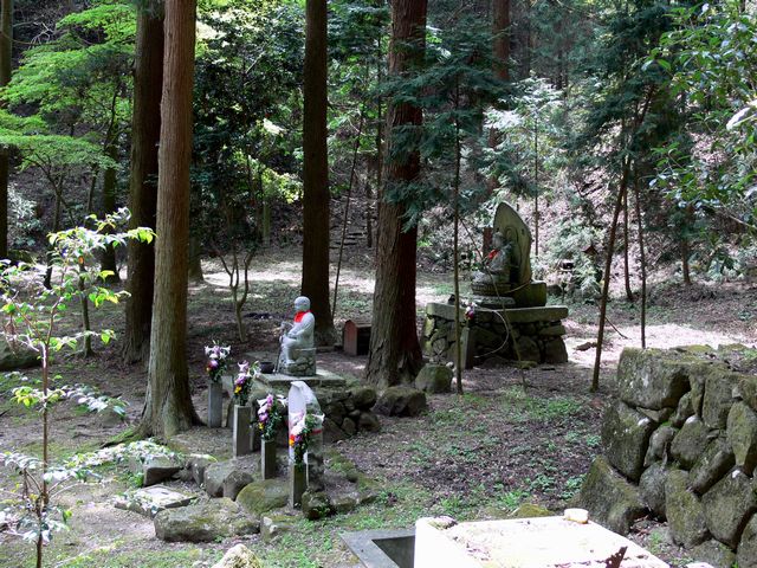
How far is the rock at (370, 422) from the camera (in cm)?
878.1
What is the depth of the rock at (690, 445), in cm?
473.0
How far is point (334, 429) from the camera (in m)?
8.625
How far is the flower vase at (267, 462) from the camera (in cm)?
737.1
